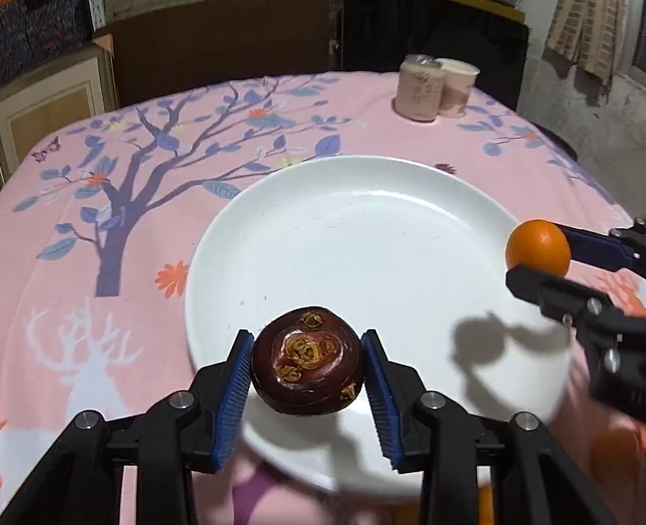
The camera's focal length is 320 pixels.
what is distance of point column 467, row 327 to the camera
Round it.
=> The camera sees point column 467, row 327 at a depth of 20 cm.
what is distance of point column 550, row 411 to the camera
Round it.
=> The camera sees point column 550, row 411 at a depth of 13 cm.
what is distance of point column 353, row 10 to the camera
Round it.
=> The camera sees point column 353, row 10 at a depth of 91 cm.
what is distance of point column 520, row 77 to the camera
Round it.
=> The camera sees point column 520, row 77 at a depth of 127 cm.
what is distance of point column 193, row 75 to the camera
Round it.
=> The camera sees point column 193, row 75 at a depth of 99 cm.
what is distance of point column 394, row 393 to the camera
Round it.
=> The camera sees point column 394, row 393 at a depth of 8 cm.
